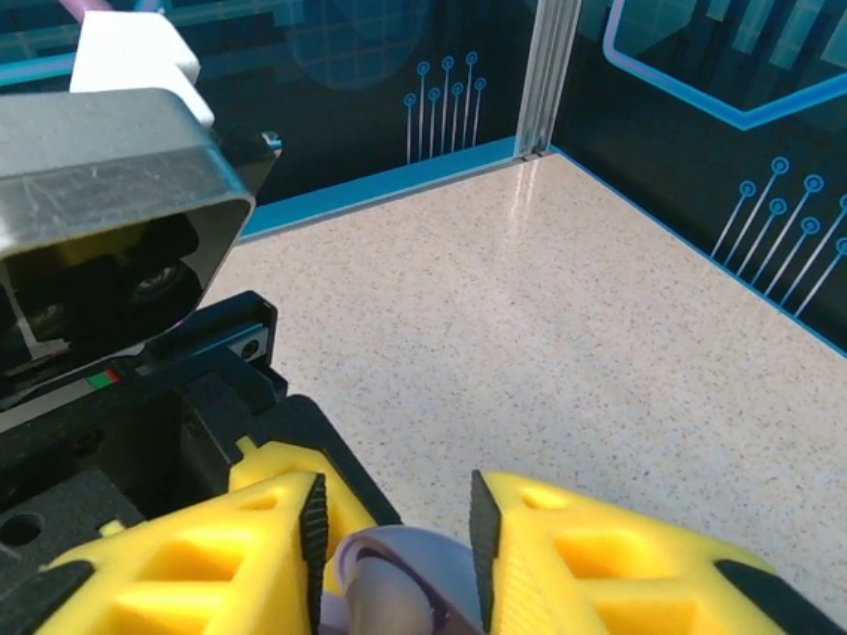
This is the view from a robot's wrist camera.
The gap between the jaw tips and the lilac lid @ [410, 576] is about 16 mm.
